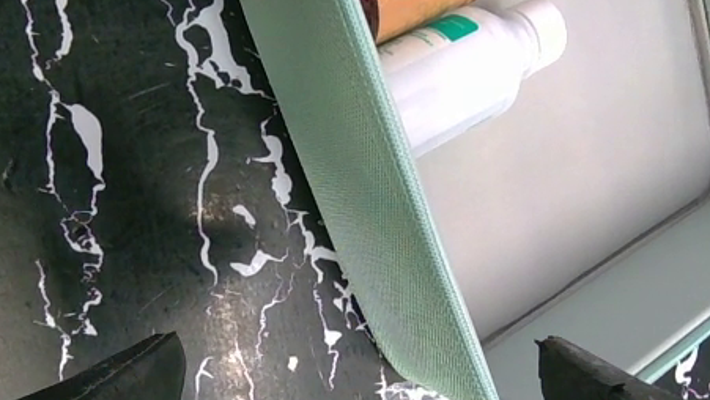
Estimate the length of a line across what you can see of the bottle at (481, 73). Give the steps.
True size: about 4.1 cm
Edge pixels: (452, 13), (501, 112)
Apparent size = sqrt((501 - 452)^2 + (112 - 13)^2) = 110 px
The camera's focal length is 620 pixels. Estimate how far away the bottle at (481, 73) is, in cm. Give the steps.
Depth = focal length * true size / apparent size = 620 * 4.1 / 110 = 23.1 cm
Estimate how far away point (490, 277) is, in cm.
29.7
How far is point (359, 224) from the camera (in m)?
0.229
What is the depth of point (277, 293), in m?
0.261
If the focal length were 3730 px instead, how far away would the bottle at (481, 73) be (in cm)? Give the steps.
Depth = focal length * true size / apparent size = 3730 * 4.1 / 110 = 139.0 cm
